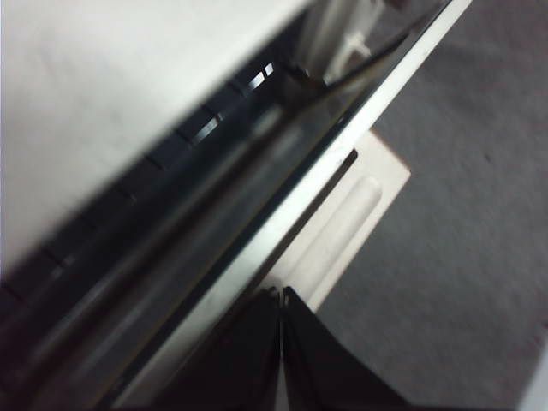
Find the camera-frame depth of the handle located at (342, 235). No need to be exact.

In camera coordinates, the handle located at (342, 235) has a depth of 14cm.

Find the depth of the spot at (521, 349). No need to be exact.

In camera coordinates, the spot at (521, 349) has a depth of 32cm.

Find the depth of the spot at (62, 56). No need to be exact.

In camera coordinates, the spot at (62, 56) has a depth of 11cm.

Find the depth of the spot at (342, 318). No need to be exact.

In camera coordinates, the spot at (342, 318) has a depth of 30cm.

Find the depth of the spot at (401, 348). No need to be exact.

In camera coordinates, the spot at (401, 348) has a depth of 31cm.

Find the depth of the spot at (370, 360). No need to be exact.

In camera coordinates, the spot at (370, 360) has a depth of 30cm.

